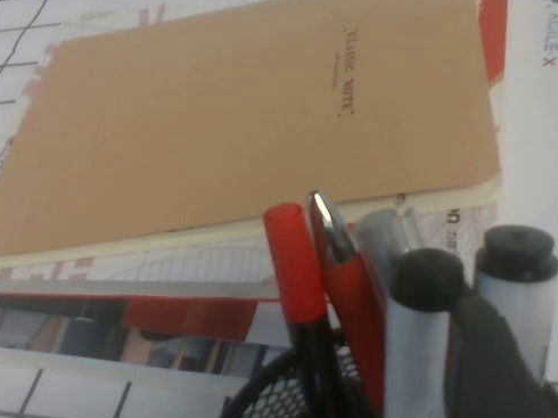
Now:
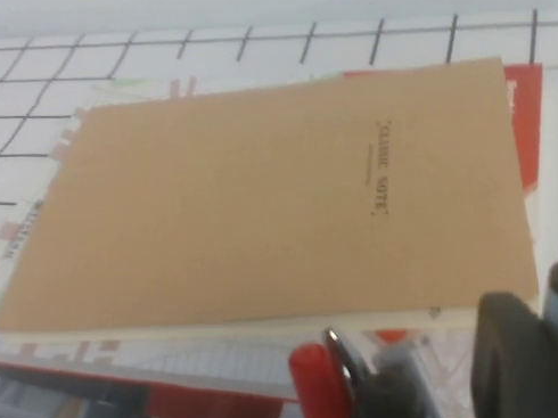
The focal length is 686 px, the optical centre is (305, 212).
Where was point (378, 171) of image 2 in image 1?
[345, 75]
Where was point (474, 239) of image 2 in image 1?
[438, 130]
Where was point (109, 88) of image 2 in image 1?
[80, 23]
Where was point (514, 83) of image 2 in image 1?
out of view
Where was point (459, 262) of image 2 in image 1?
[423, 153]
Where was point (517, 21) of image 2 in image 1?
out of view
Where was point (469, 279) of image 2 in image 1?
[433, 168]
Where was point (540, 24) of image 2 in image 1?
out of view
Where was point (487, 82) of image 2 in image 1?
out of view
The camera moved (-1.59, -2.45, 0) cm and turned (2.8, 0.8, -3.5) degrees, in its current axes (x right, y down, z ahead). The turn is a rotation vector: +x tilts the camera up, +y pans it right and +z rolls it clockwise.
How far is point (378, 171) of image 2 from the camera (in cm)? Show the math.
Same point in image 1: (345, 75)
Lens distortion: small
Corrected for the turn = (345, 75) rotated by (-2.8, -0.8, 3.5) degrees = (342, 112)
Parallax in y = 112 - 171 = -59 px
Pixels from centre = 112 - 212 = -100 px
Depth = (focal length * move down - pixels from centre * move ahead) / parallax = (686 * (-2.45) - (-100) * 0) / (-59) = (-1680.7 - 0) / (-59) = -1680.7 / (-59) = 28.5 cm
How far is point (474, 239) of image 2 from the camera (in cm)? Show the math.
Same point in image 1: (438, 130)
Lens distortion: small
Corrected for the turn = (438, 130) rotated by (-2.8, -0.8, 3.5) degrees = (431, 172)
Parallax in y = 172 - 239 = -67 px
Pixels from centre = 172 - 212 = -40 px
Depth = (focal length * move down - pixels from centre * move ahead) / parallax = (686 * (-2.45) - (-40) * 0) / (-67) = (-1680.7 - 0) / (-67) = -1680.7 / (-67) = 25.1 cm
